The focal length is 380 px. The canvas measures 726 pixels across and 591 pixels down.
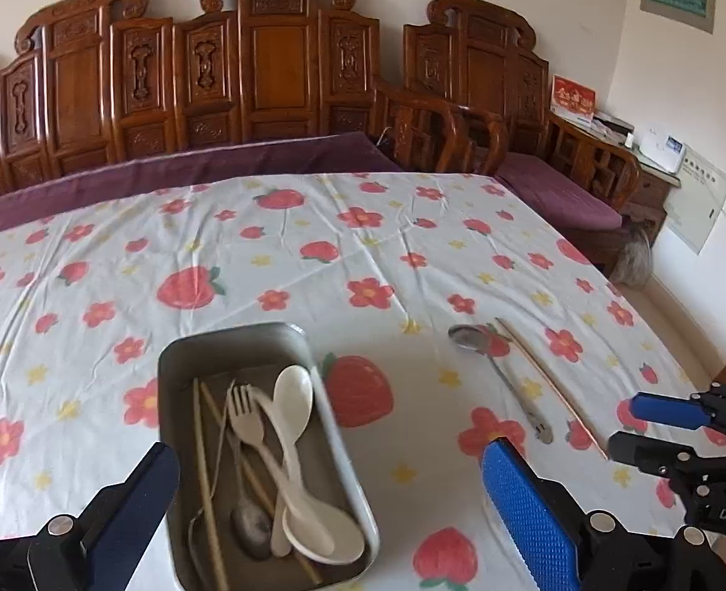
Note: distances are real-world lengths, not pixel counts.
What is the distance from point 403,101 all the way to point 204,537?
1120 mm

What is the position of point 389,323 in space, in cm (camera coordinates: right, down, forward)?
(2.9, 3.0, 40.2)

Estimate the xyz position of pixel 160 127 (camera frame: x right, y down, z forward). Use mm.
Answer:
(-653, -579, 1047)

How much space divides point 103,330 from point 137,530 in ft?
1.17

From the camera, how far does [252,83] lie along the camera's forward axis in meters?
1.09

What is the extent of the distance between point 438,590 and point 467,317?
29.3 centimetres

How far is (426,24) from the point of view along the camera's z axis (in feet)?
3.80

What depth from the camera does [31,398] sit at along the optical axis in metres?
0.26

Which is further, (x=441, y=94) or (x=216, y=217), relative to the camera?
(x=441, y=94)

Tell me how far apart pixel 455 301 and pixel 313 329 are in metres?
0.17

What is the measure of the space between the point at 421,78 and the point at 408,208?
0.94 m

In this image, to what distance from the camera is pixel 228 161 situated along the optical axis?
101.4 centimetres

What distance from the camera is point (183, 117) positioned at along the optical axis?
105.7 centimetres

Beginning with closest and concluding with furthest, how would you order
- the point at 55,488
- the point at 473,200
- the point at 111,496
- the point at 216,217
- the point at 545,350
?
the point at 111,496, the point at 55,488, the point at 545,350, the point at 216,217, the point at 473,200

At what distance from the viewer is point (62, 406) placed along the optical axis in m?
0.26

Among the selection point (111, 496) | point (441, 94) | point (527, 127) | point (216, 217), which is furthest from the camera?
point (527, 127)

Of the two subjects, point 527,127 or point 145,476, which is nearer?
point 145,476

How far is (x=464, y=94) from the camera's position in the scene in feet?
4.30

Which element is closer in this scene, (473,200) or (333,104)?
(473,200)

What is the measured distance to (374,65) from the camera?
3.876 feet

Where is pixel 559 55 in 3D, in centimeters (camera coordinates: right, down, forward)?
(93.5, -114.6, 135.2)

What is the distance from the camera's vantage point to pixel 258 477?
0.832ft

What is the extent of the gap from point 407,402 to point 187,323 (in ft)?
0.78
